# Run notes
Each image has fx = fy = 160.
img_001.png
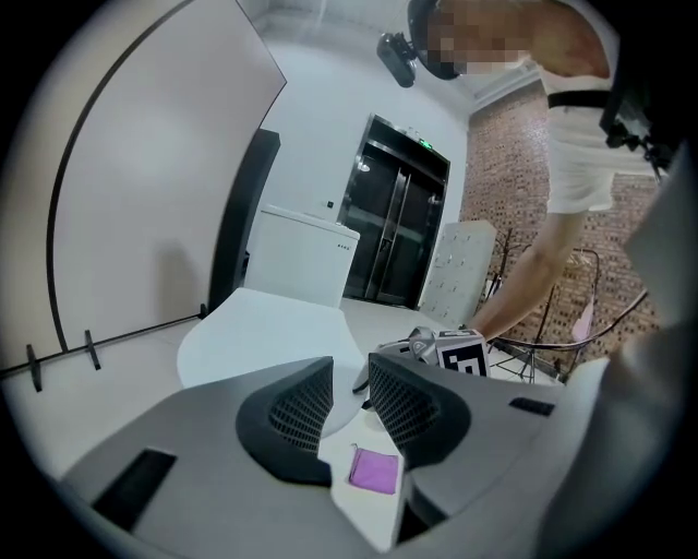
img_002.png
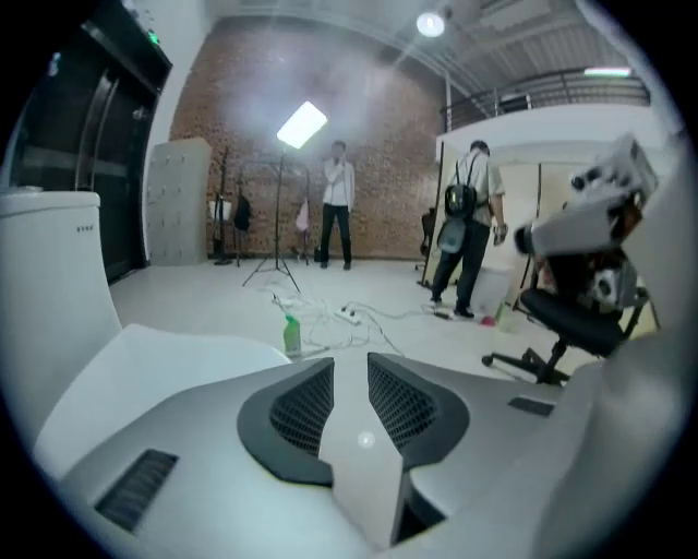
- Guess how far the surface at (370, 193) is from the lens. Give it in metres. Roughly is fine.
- The depth is 3.0 m.
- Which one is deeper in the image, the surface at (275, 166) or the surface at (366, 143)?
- The surface at (366, 143).
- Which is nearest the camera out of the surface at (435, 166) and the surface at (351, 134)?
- The surface at (351, 134), it seems.
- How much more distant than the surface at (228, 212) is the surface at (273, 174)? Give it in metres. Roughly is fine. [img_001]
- by 1.2 m
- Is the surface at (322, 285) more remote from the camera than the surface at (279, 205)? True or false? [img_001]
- False.
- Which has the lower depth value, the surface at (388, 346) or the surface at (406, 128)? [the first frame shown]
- The surface at (388, 346) is in front.
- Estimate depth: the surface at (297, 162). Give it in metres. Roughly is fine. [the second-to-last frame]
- It's 2.1 m away.
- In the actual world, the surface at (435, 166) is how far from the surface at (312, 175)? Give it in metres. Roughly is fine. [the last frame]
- About 2.9 m, straight-line.
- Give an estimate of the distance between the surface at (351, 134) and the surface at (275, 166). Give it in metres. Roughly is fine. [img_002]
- About 1.5 m.
